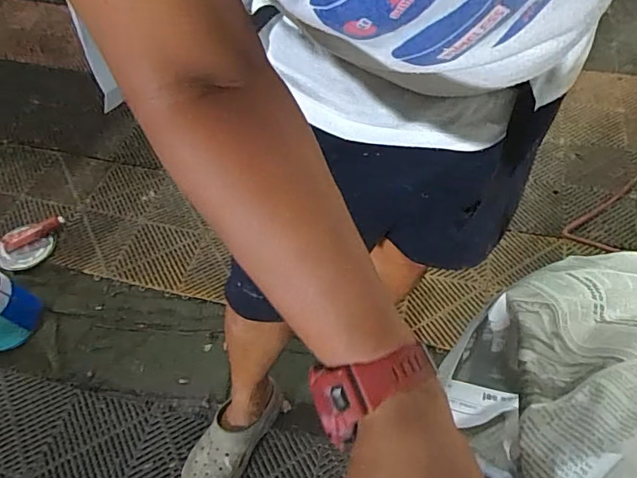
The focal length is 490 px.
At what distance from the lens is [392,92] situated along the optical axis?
458mm

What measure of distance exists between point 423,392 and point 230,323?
23.24 inches

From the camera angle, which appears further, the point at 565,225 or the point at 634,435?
the point at 565,225

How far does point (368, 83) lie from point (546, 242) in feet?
3.624

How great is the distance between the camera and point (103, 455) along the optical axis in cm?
108.1

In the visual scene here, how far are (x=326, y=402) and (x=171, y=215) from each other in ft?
4.282

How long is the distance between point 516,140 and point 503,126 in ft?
0.085

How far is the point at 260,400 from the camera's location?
1015mm

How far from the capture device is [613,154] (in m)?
1.555

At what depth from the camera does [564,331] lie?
39.4cm

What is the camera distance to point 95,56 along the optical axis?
128.4 centimetres

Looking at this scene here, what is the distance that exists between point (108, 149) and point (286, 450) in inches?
47.10

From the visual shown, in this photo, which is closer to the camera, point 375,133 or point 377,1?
point 377,1

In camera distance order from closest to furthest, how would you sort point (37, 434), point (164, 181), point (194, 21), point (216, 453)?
point (194, 21)
point (216, 453)
point (37, 434)
point (164, 181)

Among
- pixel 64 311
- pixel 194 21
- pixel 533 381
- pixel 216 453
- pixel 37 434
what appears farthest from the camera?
pixel 64 311

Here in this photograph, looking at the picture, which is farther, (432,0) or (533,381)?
(533,381)

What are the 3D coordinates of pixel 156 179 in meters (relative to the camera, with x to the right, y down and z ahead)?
(-0.507, -0.185, 1.576)

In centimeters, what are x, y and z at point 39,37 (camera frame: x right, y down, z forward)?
(-119.4, -86.3, 219.8)

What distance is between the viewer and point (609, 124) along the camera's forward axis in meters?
1.639

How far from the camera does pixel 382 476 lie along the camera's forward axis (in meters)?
0.252

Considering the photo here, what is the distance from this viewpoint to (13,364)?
120.0 centimetres

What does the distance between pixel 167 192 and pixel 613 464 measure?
145.9cm

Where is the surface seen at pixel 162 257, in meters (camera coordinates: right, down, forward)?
(-0.436, 0.055, 1.406)
